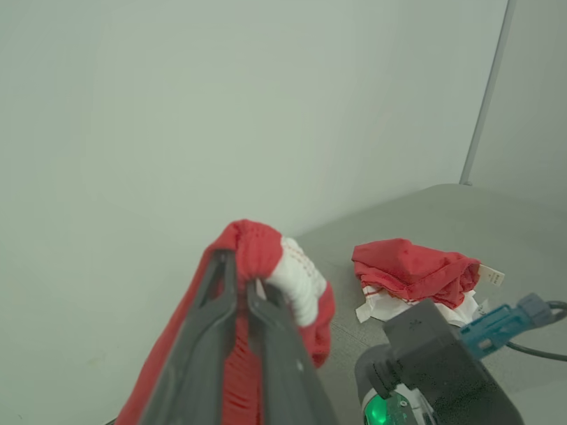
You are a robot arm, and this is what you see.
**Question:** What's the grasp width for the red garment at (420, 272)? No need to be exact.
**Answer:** It's about 76 mm across.

